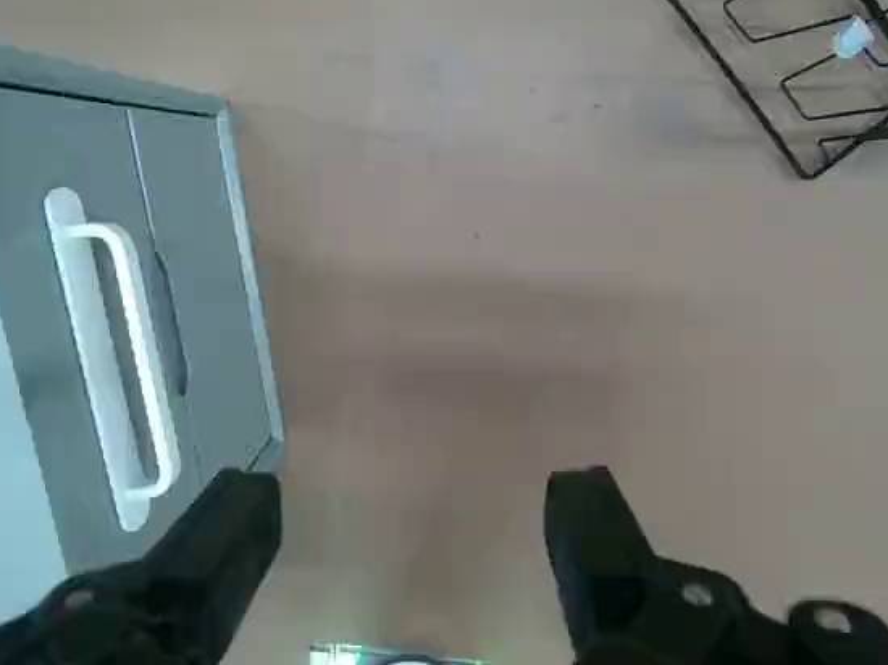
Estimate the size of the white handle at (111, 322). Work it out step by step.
Physical span ≈ 16.6 cm
Edge pixels: (88, 221), (153, 497)
Apparent span = √((153 - 88)² + (497 - 221)²) = 284 px
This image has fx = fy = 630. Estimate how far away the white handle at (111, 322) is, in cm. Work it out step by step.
Distance = focal length · physical span / apparent span = 630 · 16.6 / 284 = 36.8 cm
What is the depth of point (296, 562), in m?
0.676
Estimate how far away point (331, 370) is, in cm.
63.1
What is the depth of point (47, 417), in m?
0.314
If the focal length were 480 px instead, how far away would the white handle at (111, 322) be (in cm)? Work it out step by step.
Distance = focal length · physical span / apparent span = 480 · 16.6 / 284 = 28.1 cm
